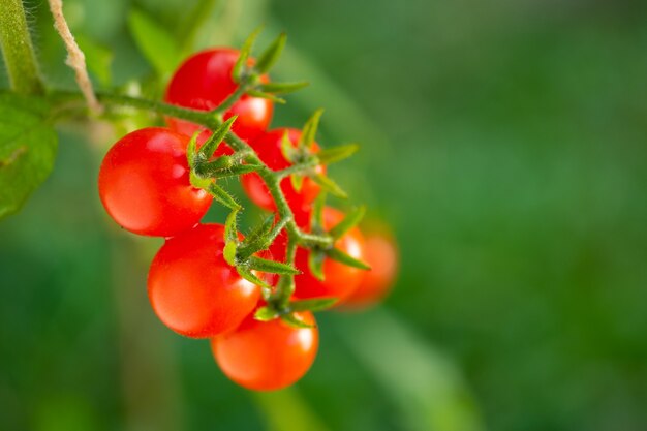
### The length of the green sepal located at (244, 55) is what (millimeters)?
14

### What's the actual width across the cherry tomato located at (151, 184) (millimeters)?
24

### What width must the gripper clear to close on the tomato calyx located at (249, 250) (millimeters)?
18

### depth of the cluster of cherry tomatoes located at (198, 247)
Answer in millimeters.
277

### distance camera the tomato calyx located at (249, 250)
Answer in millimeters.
271

